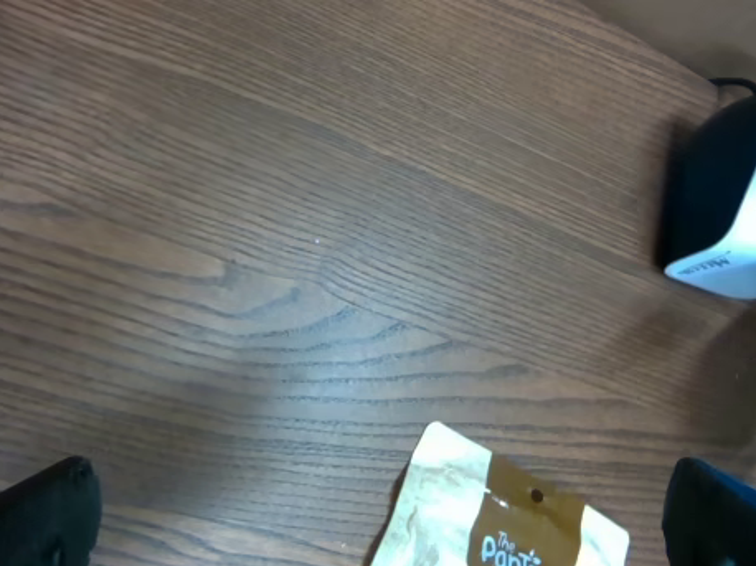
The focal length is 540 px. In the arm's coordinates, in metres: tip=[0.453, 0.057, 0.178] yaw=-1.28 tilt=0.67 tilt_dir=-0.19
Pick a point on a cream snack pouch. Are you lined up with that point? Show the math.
Cream snack pouch: pixel (489, 533)
Spot straight below the gripper: (243, 409)
Gap right in the image ≈ 0.130 m
Gap up in the image ≈ -0.066 m
Image right, in the arm's axes = (cos(yaw), sin(yaw)) = (cos(-1.28), sin(-1.28)) = (0.287, -0.958)
Image up, in the arm's axes = (-sin(yaw), cos(yaw)) = (0.958, 0.287)
Move = gap right * image right + gap up * image up = 0.130 * (0.287, -0.958) + (-0.066) * (0.958, 0.287) = (-0.026, -0.143) m
New position = tip + move = (0.453, 0.057) + (-0.026, -0.143) = (0.427, -0.086) m
Length of the move = sqrt((-0.026)^2 + (-0.143)^2) = 0.145 m
Lined up (within 0.02 m)? 0.145 >= 0.02, so no
